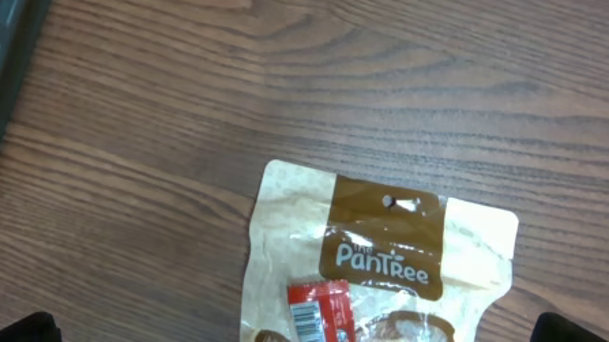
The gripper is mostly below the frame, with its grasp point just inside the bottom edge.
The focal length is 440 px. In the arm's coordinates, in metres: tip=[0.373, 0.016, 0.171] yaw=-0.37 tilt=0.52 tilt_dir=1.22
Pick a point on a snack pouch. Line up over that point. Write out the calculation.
Snack pouch: at (417, 247)
Where the gripper would land: (287, 259)
Error right in the image ~ 0.075 m
Error up in the image ~ 0.008 m
Image right, in the arm's axes = (cos(yaw), sin(yaw)) = (cos(-0.37), sin(-0.37)) = (0.932, -0.362)
Image up, in the arm's axes = (-sin(yaw), cos(yaw)) = (0.362, 0.932)
Move = error right * image right + error up * image up = 0.075 * (0.932, -0.362) + 0.008 * (0.362, 0.932) = (0.073, -0.020) m
Goal = tip + move = (0.373, 0.016) + (0.073, -0.020) = (0.446, -0.004) m
Length of the move = sqrt(0.073**2 + (-0.020)**2) = 0.076 m
Already lined up (within 0.02 m)? 0.076 >= 0.02, so no
